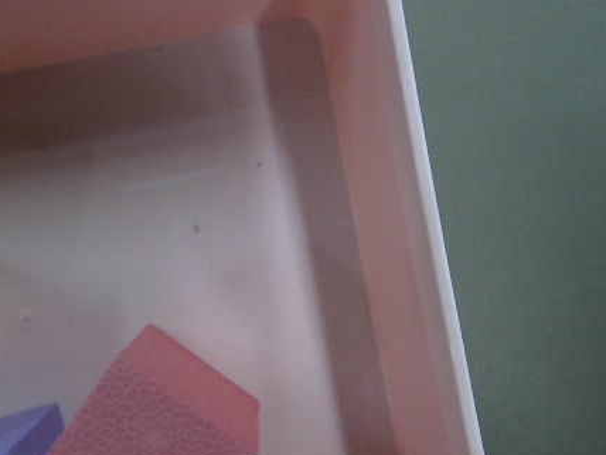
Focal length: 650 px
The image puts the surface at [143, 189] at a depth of 28.9 cm.
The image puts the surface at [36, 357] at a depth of 28.7 cm.
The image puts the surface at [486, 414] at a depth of 30.1 cm.
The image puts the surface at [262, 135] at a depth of 29.2 cm.
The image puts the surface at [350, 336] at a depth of 29.6 cm.
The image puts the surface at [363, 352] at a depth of 29.6 cm.
